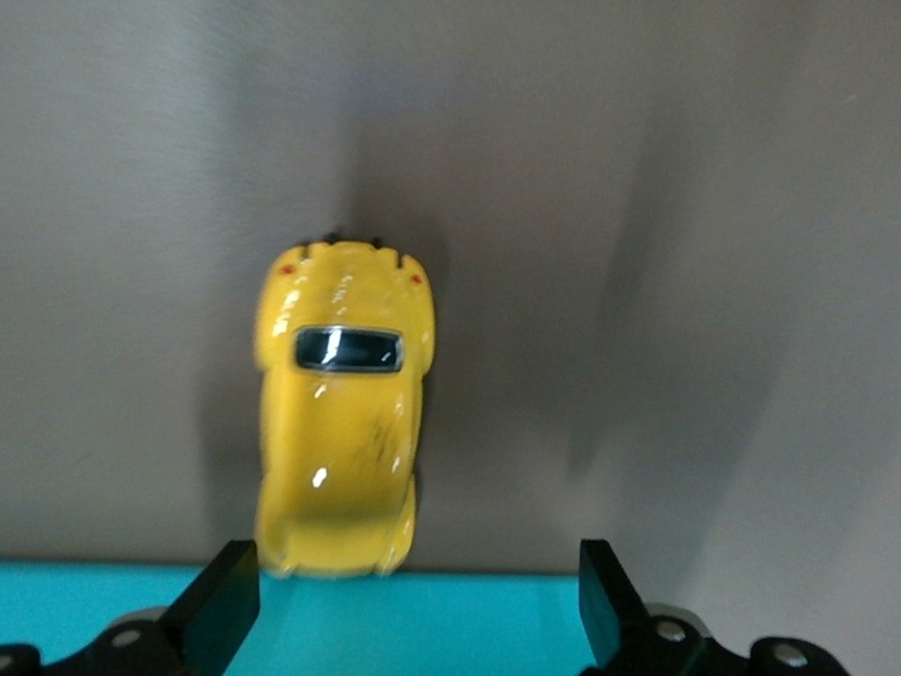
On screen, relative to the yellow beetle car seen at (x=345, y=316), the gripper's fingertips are lower.
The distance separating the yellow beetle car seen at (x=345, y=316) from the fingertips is 7.6 cm.
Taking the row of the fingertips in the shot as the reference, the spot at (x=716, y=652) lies below it.
